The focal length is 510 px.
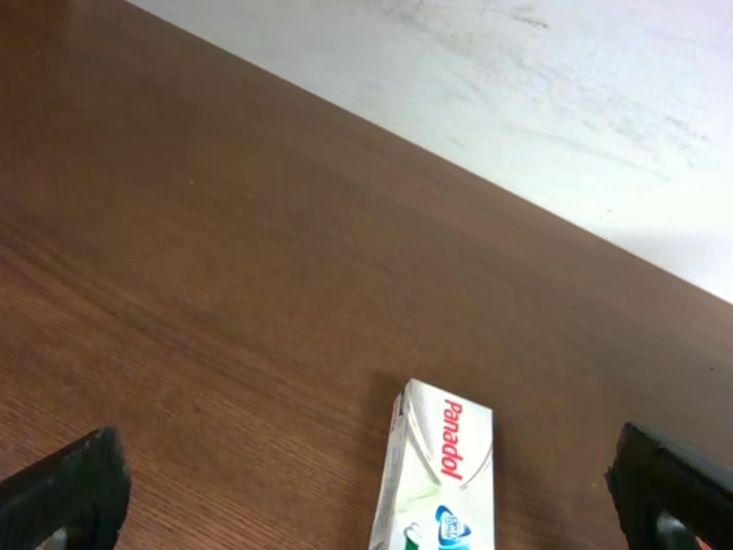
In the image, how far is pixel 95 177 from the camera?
358mm

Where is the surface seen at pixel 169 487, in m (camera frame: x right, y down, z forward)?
(-0.087, 0.093, 0.221)

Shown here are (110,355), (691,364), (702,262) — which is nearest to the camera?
(110,355)

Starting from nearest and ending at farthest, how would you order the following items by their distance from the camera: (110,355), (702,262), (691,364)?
(110,355) → (691,364) → (702,262)

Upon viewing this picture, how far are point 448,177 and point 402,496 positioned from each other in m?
0.41

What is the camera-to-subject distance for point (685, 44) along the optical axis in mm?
470

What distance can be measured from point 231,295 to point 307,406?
9.0 centimetres

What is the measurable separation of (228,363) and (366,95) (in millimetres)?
417

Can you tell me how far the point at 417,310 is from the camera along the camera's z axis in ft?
1.22

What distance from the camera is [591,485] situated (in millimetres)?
304

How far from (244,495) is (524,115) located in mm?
482

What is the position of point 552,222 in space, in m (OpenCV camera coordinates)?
(0.215, -0.061, 0.577)

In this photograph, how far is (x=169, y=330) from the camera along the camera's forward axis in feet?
0.93

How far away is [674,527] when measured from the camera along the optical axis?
0.08 metres

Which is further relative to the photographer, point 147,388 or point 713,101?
point 713,101

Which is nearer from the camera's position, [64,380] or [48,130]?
[64,380]

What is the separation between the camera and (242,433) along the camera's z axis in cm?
25.2

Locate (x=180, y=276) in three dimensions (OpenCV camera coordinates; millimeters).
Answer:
(-116, 1, 317)

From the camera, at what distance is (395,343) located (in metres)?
0.34

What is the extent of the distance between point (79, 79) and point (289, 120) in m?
0.19

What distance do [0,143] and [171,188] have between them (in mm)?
115

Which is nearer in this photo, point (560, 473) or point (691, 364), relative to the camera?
point (560, 473)

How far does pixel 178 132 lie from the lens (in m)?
0.44
